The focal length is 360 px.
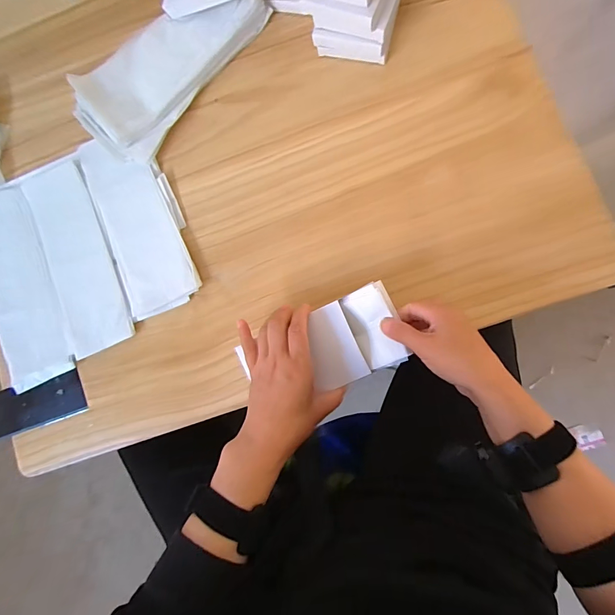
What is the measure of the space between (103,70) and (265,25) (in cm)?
21.4

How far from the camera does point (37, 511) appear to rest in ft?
3.49

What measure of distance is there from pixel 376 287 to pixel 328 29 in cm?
31.1

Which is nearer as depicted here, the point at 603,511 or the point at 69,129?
the point at 603,511

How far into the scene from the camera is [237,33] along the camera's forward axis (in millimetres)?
441

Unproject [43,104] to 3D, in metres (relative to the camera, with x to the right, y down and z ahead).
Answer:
(-0.351, -0.271, 0.479)

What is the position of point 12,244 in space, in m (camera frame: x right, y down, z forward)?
(-0.400, -0.087, 0.499)

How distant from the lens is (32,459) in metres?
0.48

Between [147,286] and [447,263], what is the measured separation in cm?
36.9

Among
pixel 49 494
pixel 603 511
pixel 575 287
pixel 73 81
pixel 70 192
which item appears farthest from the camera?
pixel 49 494

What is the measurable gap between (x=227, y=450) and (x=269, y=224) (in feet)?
0.88

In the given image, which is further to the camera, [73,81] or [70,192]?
[70,192]

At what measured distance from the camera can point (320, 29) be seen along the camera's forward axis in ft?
1.34

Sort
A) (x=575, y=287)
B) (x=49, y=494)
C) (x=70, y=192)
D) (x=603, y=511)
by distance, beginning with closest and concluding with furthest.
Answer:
1. (x=603, y=511)
2. (x=575, y=287)
3. (x=70, y=192)
4. (x=49, y=494)

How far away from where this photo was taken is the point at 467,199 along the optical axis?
401mm

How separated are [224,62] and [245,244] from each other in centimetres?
23.9

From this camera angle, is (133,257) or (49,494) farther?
(49,494)

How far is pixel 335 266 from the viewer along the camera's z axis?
0.44m

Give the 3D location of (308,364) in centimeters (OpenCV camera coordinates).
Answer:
(0.1, 5.4, 34.5)

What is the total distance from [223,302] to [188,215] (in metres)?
0.12

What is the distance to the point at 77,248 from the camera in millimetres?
481

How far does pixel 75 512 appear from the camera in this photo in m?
1.06

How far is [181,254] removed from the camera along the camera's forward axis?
1.472 feet
